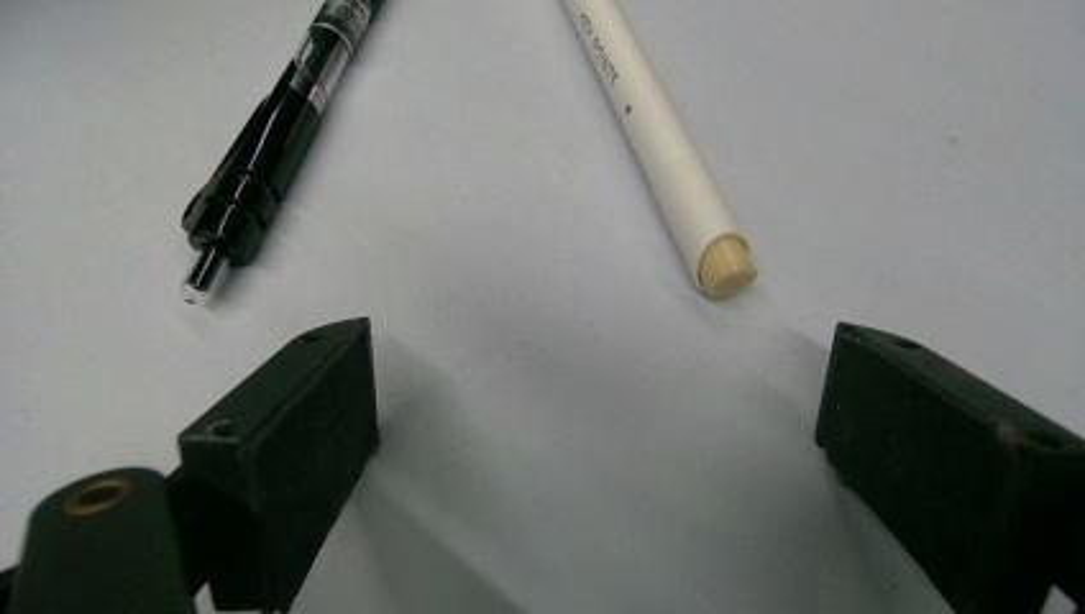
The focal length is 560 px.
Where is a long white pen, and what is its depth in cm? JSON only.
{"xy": [712, 246], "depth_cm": 10.9}
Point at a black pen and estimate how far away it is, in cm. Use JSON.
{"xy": [231, 211], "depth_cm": 11.5}
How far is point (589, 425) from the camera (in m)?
0.103
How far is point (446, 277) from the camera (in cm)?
11.8
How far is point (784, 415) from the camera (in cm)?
10.4
